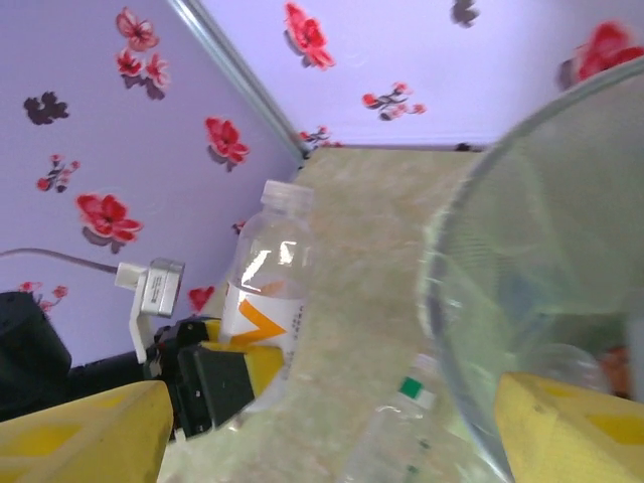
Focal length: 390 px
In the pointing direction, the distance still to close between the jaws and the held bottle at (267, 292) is 18.8 cm.
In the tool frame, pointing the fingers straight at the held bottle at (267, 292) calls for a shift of 4.6 cm left and 8.9 cm down.
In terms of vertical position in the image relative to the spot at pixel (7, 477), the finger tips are further up.
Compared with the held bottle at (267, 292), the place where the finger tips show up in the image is lower.
